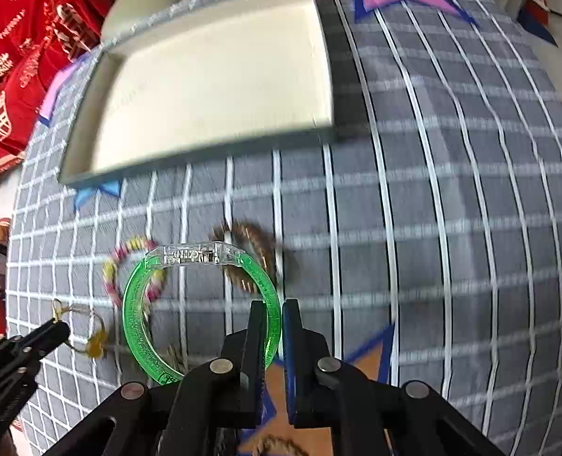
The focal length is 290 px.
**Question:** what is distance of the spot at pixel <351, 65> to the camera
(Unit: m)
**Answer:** 0.23 m

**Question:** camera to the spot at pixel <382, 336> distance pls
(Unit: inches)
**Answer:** 7 in

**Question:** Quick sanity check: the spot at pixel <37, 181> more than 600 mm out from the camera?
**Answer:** no

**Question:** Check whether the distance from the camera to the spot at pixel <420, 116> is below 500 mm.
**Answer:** yes

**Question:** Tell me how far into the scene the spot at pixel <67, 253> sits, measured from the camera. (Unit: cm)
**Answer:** 26 cm

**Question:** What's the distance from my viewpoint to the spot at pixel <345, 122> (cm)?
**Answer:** 21 cm

